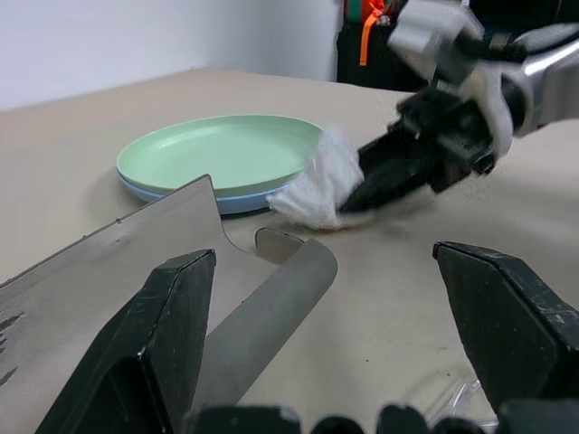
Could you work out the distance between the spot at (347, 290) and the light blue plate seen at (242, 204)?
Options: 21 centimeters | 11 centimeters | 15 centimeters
11 centimeters
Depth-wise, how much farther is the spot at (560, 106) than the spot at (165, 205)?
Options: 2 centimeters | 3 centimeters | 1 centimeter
3 centimeters
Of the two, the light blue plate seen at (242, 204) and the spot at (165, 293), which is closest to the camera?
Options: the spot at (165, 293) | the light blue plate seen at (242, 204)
the spot at (165, 293)
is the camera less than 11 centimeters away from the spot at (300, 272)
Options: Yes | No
No
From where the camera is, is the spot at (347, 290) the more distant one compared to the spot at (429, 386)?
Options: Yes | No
Yes
